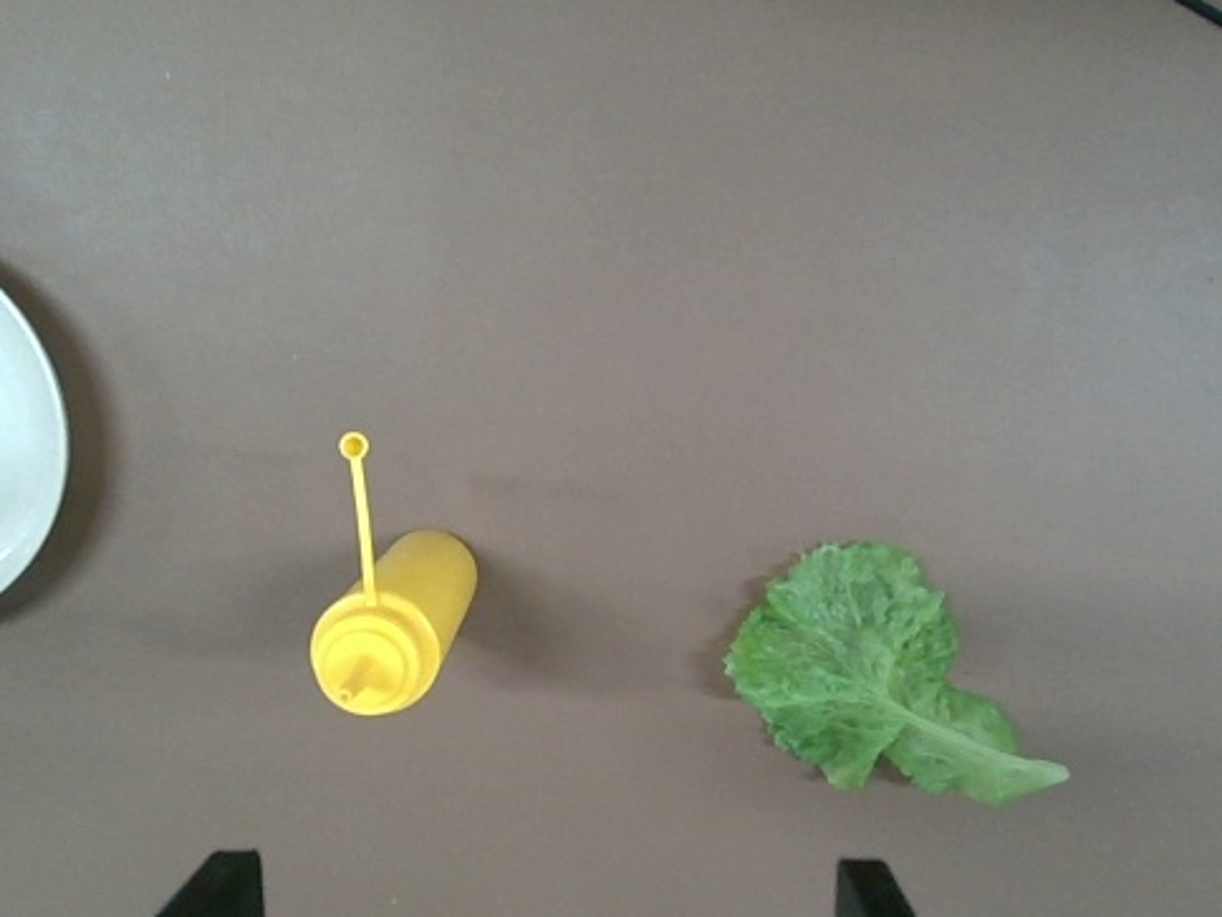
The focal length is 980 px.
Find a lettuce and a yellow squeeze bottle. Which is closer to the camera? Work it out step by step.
Lettuce: at (844, 658), depth ≈ 48.3 cm
Yellow squeeze bottle: at (382, 640), depth ≈ 34.6 cm
Compare the depths: 34.6 < 48.3
Answer: yellow squeeze bottle
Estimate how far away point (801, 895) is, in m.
0.526
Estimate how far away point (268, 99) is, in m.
0.457
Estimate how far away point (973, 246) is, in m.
0.468
